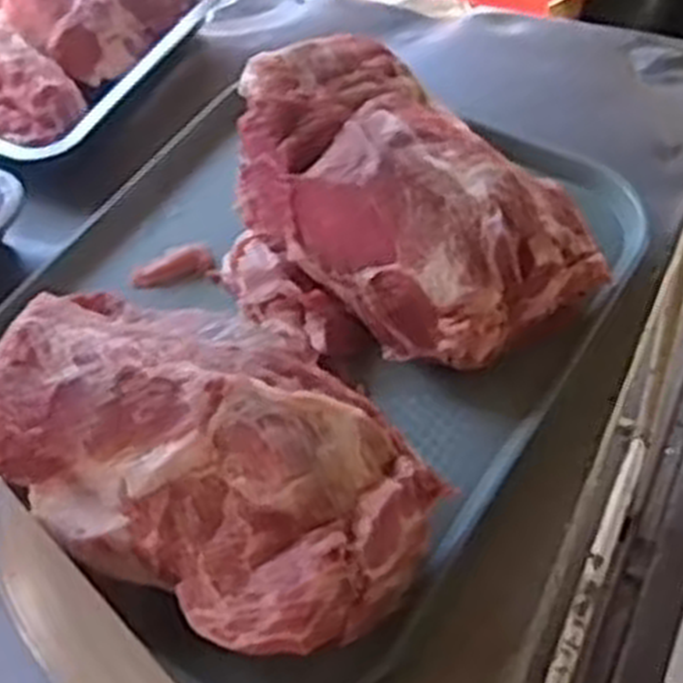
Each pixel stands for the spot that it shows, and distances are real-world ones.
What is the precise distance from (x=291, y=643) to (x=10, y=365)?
0.226 meters

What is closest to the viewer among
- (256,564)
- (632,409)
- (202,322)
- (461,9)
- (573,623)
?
(256,564)

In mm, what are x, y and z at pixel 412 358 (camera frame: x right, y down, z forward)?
(43, 10, 655)

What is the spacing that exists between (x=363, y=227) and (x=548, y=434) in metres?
0.172

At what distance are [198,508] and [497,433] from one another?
0.611 feet

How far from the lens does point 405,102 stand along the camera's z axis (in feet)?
2.384

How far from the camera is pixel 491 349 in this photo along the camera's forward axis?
2.145 ft

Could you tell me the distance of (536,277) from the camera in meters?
0.639

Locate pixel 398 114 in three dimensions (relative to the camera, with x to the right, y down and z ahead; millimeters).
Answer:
(37, -146, 695)

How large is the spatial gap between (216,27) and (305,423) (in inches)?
19.94

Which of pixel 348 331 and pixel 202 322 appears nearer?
pixel 202 322

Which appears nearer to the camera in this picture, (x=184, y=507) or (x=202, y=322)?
(x=184, y=507)

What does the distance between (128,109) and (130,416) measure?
360 mm

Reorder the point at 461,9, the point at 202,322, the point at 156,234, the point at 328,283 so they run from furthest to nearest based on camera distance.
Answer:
the point at 461,9 > the point at 156,234 > the point at 328,283 > the point at 202,322

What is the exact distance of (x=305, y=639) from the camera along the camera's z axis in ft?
1.704

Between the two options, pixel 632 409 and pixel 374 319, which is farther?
pixel 632 409

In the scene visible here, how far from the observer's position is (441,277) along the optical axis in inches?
24.60

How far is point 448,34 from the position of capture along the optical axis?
904 mm

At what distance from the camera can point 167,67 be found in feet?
2.924

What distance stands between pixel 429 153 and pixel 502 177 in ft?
0.163

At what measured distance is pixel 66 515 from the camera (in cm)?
58.6

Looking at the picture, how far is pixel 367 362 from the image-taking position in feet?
2.216

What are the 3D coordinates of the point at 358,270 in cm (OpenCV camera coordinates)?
(1.0, -4.3, 65.4)
